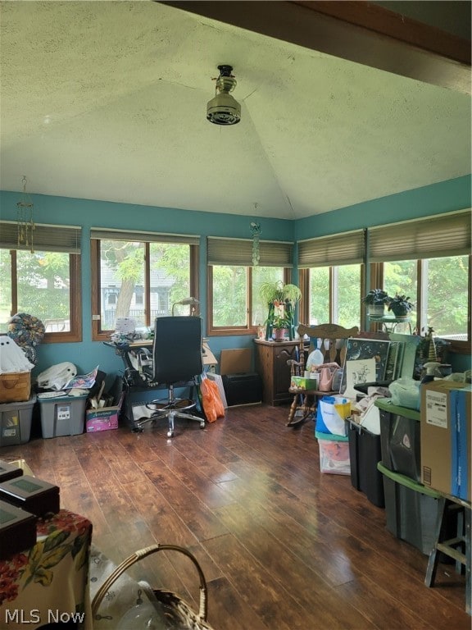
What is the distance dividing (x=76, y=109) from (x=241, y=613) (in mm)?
3231

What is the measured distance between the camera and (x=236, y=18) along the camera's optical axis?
1235 millimetres

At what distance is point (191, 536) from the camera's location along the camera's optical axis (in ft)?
7.57

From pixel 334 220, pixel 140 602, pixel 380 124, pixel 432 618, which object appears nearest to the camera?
pixel 140 602

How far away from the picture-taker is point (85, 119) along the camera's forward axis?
3527 millimetres

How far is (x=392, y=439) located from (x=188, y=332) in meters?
2.26

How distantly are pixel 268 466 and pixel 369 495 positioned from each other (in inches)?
33.0

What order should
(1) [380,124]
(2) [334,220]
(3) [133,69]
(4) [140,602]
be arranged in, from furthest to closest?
(2) [334,220] > (1) [380,124] > (3) [133,69] > (4) [140,602]

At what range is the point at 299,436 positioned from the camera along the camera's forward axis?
397cm

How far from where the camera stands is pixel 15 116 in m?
2.80

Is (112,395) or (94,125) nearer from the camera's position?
(94,125)

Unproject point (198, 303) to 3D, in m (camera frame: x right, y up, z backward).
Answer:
(-0.46, 0.14, -5.16)

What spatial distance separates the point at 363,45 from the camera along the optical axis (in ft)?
4.56

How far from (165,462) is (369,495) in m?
1.59

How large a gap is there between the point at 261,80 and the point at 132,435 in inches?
131

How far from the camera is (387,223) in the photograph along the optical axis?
4.25 meters

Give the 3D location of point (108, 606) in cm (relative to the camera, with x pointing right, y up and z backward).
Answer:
(-39, -90, -129)

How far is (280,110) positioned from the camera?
11.7 ft

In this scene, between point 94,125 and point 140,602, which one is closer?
point 140,602

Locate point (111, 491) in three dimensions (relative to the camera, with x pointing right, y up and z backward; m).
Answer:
(-0.85, -1.21, -2.84)

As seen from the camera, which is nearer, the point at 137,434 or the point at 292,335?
the point at 137,434

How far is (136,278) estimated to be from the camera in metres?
4.86

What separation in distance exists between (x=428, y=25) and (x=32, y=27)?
5.28 feet
